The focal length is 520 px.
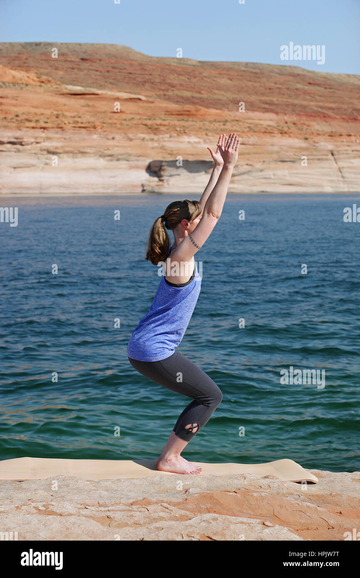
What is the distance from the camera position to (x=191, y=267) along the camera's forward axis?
349 cm

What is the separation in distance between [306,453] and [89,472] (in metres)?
2.96

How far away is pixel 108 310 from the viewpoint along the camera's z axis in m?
12.5

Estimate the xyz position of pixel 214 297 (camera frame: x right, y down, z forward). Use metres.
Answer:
(0.91, 0.24, 13.90)

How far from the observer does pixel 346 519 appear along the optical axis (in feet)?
10.6

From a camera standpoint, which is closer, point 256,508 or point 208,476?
point 256,508

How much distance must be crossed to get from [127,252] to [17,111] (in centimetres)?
4365

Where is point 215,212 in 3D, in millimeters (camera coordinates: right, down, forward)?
(229, -491, 3354)

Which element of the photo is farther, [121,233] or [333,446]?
[121,233]

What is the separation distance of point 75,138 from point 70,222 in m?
27.0

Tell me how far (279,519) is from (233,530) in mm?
391

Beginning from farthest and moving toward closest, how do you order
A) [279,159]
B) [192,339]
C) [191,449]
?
[279,159] → [192,339] → [191,449]

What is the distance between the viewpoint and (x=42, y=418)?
6930 millimetres

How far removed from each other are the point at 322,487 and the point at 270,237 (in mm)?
22576

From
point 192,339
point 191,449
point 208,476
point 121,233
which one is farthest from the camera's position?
point 121,233

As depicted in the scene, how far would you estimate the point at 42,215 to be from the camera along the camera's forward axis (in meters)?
33.5

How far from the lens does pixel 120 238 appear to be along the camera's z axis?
2561cm

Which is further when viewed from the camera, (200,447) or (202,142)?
(202,142)

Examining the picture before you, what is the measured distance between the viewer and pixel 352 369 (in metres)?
8.54

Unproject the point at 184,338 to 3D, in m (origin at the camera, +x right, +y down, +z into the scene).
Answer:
(0.09, 0.99, 10.38)

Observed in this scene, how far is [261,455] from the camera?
6.04 metres

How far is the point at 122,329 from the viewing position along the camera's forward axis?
35.8 feet

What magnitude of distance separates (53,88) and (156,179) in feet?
101
